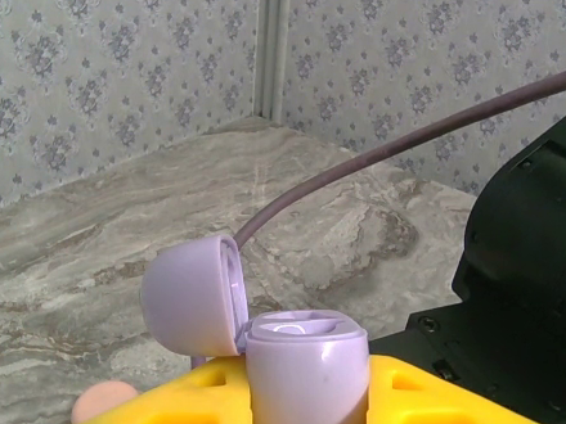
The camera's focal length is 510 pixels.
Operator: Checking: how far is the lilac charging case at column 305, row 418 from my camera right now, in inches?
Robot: 2.7
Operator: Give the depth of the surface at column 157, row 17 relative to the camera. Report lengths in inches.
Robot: 28.4
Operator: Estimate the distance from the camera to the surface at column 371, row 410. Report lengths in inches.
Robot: 2.7
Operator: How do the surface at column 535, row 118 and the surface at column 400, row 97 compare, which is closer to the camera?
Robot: surface at column 535, row 118
